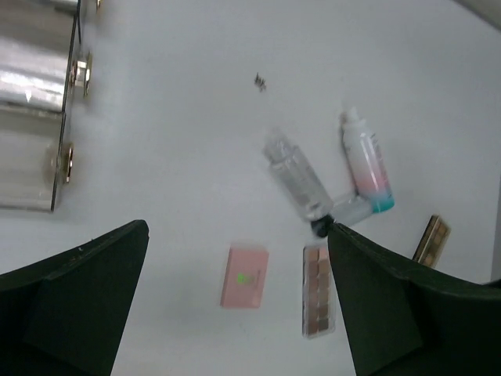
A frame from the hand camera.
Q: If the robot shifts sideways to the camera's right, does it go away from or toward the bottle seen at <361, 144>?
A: Toward.
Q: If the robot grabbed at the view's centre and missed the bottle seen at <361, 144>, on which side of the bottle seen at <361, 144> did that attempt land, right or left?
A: Left.
